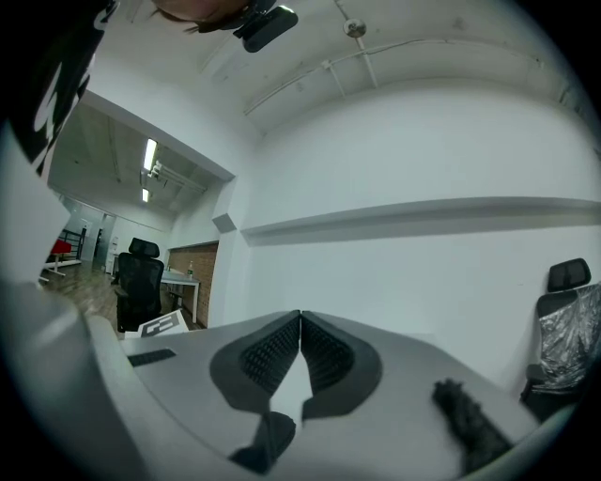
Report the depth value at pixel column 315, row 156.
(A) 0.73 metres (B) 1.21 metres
B
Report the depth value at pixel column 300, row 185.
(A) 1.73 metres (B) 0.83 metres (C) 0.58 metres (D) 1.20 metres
D
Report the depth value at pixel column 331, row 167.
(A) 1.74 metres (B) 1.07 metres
B
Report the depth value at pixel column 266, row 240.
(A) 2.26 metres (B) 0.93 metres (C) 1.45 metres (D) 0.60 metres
C
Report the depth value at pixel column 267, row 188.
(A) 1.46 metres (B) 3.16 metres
A
